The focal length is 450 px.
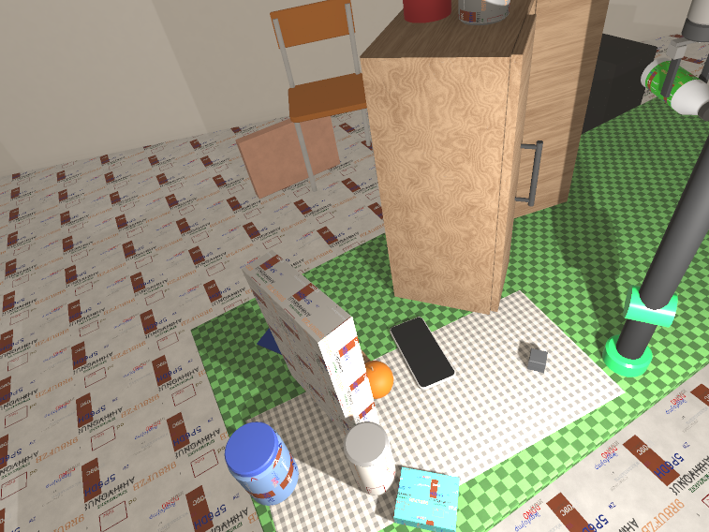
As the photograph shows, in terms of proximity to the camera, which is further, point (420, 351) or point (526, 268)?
point (526, 268)

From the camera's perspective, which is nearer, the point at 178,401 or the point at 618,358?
the point at 618,358

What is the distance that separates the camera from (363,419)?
2.428 ft

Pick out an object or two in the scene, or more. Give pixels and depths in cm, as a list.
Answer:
- box (427, 501): 66.5 cm
- can (370, 457): 63.0 cm
- block (538, 360): 79.7 cm

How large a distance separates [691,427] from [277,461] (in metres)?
1.365

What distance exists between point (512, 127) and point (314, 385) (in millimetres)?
505

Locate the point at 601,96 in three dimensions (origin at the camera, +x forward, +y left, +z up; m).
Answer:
(1.906, -1.057, 0.721)

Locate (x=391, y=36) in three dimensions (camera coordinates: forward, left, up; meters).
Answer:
(0.683, -0.056, 0.350)

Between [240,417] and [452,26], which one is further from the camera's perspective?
[240,417]

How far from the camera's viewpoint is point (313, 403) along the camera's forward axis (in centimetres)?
84.1

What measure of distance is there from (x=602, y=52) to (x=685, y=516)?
1721mm

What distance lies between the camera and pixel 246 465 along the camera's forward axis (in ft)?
2.116

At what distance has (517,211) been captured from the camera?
109.5 cm

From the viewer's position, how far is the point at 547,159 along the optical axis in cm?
101.4

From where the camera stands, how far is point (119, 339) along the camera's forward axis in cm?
201.5

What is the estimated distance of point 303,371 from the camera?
754 mm

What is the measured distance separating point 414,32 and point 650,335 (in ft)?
1.987

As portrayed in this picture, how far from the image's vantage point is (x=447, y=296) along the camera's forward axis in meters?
0.928
